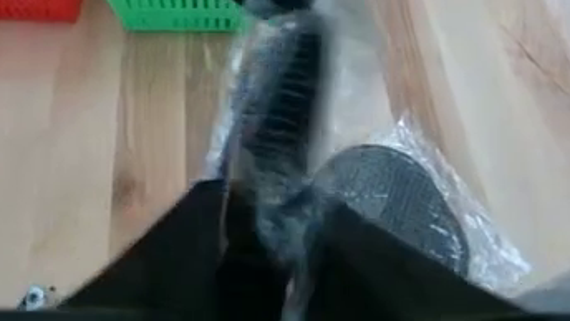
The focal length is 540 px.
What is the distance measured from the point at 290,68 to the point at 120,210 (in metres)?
0.225

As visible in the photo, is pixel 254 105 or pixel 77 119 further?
pixel 77 119

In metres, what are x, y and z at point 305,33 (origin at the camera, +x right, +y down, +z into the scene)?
(0.004, -0.026, 0.110)

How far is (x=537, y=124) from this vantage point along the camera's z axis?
36.2cm

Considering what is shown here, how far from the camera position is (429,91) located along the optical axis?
36.5 centimetres

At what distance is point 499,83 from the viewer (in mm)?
373

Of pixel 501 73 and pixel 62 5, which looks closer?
pixel 62 5

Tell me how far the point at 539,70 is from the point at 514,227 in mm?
119

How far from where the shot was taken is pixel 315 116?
10.3cm

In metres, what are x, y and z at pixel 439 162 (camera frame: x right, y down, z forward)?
(0.090, 0.000, 0.338)

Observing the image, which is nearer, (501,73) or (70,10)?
(70,10)

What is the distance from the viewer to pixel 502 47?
0.389 m

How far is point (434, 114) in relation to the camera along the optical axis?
0.357 meters

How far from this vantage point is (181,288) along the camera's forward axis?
0.064 m

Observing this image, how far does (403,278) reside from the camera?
0.070 metres

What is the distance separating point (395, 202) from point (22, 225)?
211 millimetres

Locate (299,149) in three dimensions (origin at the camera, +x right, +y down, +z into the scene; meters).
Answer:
(0.002, -0.002, 0.099)

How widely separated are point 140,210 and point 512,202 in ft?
0.706

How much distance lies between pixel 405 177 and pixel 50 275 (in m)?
0.205

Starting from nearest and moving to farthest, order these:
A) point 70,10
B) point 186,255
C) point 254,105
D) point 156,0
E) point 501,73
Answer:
1. point 186,255
2. point 254,105
3. point 156,0
4. point 70,10
5. point 501,73

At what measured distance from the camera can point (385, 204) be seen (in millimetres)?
312

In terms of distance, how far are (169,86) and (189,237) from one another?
281 mm

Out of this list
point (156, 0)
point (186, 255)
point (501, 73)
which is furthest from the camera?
point (501, 73)
